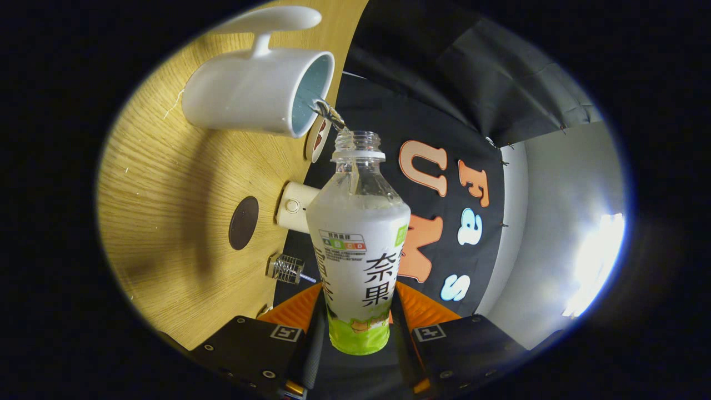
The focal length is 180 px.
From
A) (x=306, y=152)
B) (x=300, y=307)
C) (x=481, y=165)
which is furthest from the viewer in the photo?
(x=481, y=165)

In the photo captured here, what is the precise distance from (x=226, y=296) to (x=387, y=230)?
0.309 m

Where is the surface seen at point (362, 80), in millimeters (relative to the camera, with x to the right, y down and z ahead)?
(14, -846, 819)

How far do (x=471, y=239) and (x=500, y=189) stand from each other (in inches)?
25.79

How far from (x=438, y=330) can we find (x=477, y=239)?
1112mm

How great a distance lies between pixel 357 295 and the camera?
9.3cm

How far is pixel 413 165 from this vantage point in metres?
0.839

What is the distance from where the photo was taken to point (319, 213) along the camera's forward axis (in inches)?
3.26

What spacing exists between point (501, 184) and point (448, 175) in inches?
28.89

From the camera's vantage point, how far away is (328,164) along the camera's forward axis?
0.729 m

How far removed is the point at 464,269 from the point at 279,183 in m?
1.031

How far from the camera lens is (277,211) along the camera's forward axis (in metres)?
0.437

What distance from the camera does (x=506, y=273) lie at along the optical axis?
57.24 inches

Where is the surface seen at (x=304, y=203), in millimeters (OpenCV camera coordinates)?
(-137, -11, 437)

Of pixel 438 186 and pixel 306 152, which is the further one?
pixel 438 186

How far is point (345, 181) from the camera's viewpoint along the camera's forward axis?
3.53 inches

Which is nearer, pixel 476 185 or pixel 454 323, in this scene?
pixel 454 323

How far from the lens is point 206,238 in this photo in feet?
0.504

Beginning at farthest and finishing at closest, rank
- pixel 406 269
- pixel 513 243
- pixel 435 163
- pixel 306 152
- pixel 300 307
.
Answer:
pixel 513 243
pixel 435 163
pixel 406 269
pixel 306 152
pixel 300 307

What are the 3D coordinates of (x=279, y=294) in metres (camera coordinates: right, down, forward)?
(-0.329, 0.409, 0.608)

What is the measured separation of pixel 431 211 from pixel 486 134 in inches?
40.22

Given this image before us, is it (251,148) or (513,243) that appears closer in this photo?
(251,148)

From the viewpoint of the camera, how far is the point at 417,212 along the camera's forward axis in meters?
0.794
